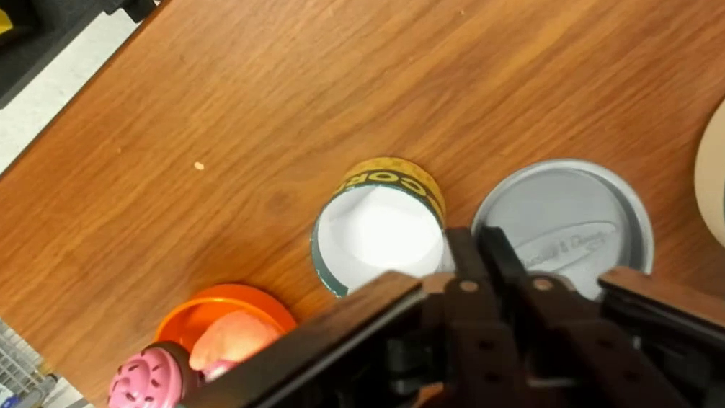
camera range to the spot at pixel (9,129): 1.174 metres
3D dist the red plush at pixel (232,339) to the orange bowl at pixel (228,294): 0.030 metres
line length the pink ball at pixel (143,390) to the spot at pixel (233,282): 0.078 metres
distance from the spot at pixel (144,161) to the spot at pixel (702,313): 0.290 metres
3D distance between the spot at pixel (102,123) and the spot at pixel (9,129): 1.063 metres
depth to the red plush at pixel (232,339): 0.287 metres
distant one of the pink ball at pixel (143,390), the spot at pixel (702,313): The pink ball at pixel (143,390)
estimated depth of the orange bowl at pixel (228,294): 0.308 metres
